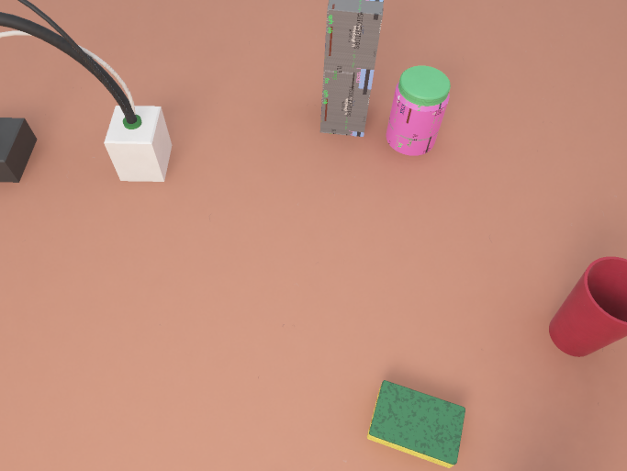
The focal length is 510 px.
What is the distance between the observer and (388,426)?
0.514 m

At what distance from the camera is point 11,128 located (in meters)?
0.688

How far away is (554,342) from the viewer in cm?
59.3

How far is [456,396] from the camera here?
55.7 cm

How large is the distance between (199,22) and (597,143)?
2.274 ft

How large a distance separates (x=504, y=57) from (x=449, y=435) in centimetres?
65.8

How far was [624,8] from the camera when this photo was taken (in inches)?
38.23

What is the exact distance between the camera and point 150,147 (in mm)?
645

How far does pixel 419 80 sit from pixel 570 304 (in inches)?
13.17

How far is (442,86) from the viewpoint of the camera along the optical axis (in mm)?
664

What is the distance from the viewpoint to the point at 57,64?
831 mm

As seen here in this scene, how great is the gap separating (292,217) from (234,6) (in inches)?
19.16

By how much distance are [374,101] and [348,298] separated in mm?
351

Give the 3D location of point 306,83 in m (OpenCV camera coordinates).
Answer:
(-0.012, -0.248, 0.825)

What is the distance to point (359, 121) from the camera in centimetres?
73.7

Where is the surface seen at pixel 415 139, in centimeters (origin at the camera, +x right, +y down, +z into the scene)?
(14.3, -13.5, 70.9)

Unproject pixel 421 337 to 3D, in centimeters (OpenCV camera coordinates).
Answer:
(12.6, 11.8, 59.2)

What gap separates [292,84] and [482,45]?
0.354 m
